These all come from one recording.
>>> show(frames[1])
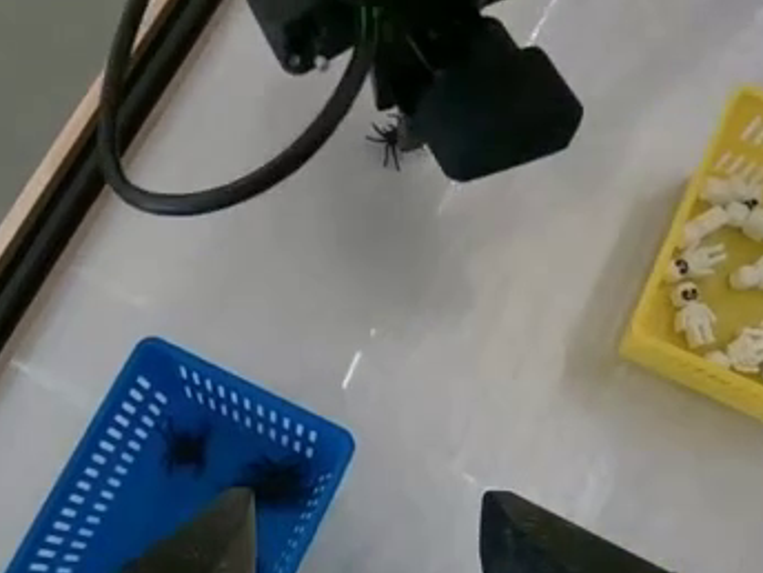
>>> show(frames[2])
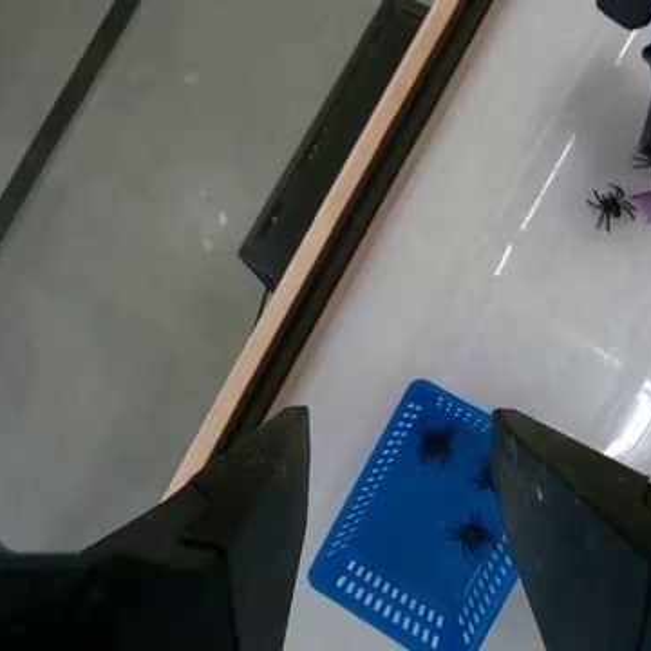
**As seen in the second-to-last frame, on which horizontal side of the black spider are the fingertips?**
right

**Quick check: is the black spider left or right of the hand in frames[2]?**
right

